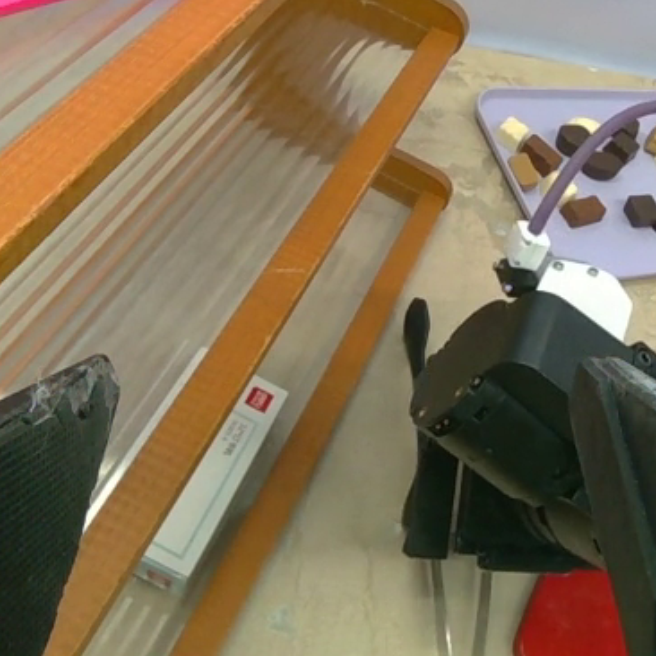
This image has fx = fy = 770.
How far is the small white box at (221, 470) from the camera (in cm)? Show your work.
Physical span ≈ 11.2 cm
Opposite edges: (156, 585), (271, 384)
Span in pixels = sqrt((271 - 156)^2 + (585 - 384)^2) = 232 px
Distance from the camera = focal length * physical span / span in pixels = 770 * 11.2 / 232 = 37.2 cm
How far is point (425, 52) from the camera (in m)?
0.47
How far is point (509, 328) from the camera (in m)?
0.25
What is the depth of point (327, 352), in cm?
50.3
